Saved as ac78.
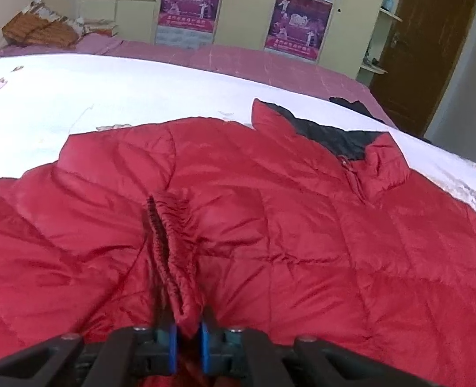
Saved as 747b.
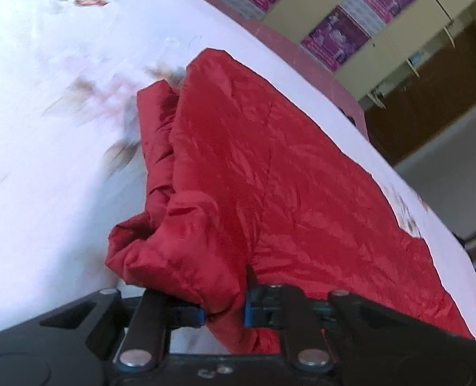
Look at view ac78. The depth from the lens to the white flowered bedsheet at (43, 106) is 28.6 centimetres.
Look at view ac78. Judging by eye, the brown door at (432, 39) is 244.0 centimetres from the camera.
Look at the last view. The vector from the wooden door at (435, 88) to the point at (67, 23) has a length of 337.2 centimetres.
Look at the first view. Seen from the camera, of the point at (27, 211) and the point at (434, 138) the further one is the point at (434, 138).
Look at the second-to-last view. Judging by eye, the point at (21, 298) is 11.4 centimetres from the camera.
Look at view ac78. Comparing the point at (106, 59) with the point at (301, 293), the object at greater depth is the point at (106, 59).
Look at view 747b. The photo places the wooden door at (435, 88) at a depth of 254.7 centimetres.
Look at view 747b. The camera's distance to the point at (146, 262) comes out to 9.5 centimetres.
